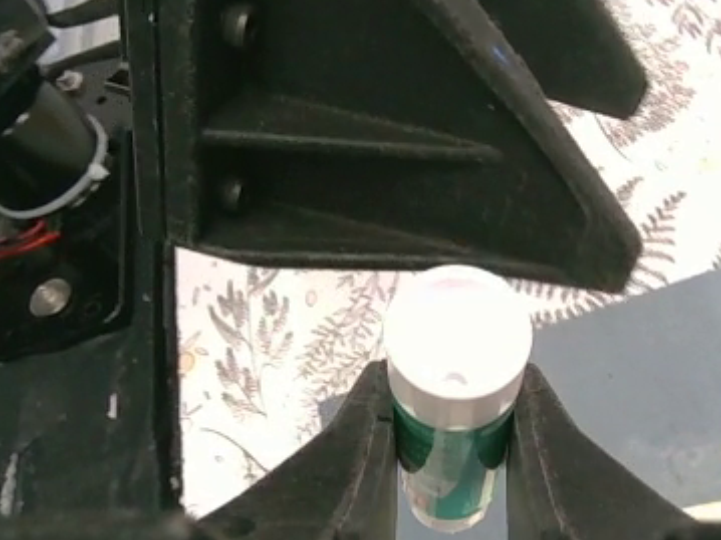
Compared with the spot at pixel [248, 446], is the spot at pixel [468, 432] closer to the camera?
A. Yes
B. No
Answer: A
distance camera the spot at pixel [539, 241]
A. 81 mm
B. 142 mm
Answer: B
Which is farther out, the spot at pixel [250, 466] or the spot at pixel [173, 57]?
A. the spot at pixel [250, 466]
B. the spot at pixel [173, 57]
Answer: A
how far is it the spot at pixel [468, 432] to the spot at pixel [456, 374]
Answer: 13 mm
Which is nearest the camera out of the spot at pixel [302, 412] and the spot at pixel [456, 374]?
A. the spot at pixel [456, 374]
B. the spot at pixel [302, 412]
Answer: A
